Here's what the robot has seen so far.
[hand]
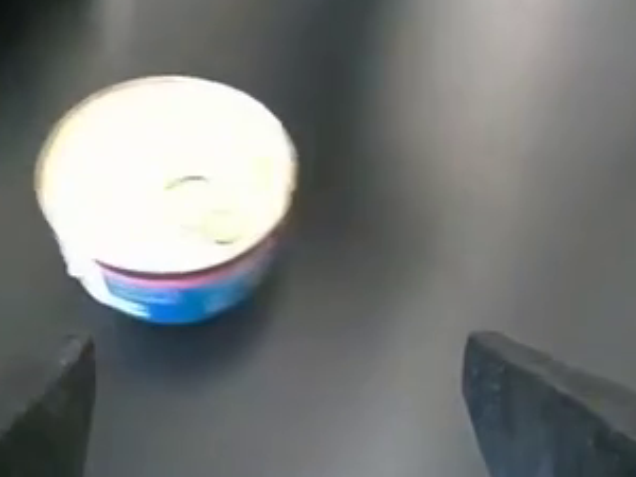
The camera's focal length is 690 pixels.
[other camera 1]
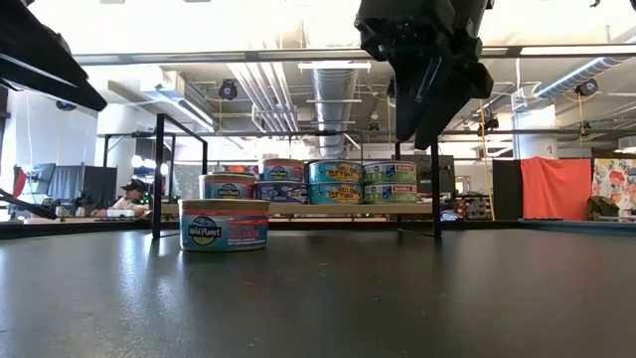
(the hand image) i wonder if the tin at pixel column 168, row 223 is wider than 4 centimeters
Yes

